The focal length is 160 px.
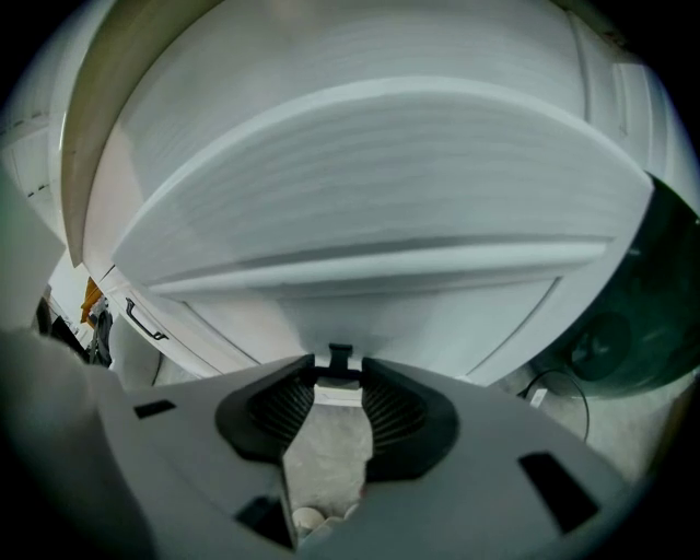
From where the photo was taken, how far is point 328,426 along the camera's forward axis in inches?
17.72

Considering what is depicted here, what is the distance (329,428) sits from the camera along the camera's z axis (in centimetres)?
44.6

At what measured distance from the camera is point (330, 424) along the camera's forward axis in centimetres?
45.3
